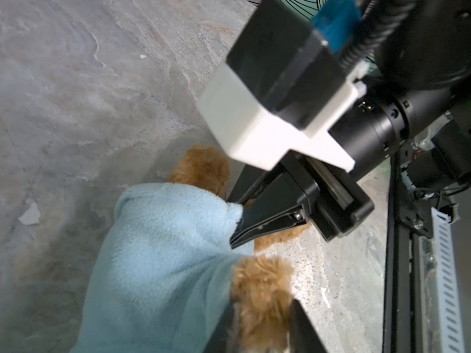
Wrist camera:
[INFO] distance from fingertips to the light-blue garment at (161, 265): 62 mm
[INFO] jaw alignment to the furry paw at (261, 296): 0 mm to the right, 13 mm up
